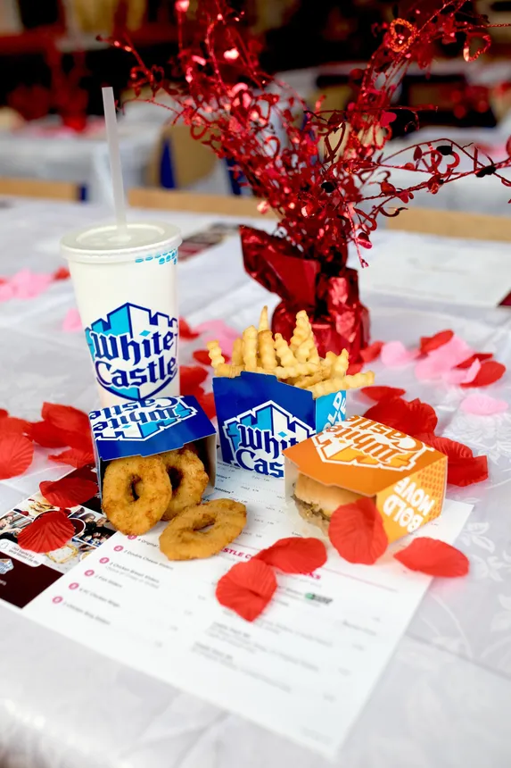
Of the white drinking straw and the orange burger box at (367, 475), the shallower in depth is the orange burger box.
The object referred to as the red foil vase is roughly 0.141 m long.
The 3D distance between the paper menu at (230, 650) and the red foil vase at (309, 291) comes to 0.351 m.
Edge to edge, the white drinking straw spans 0.007 m.
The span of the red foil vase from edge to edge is 0.092 m.
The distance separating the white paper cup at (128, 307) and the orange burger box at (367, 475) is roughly 0.227 m.
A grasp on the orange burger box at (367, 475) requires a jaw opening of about 0.075 m.
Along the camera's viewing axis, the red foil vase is 0.843 m out.
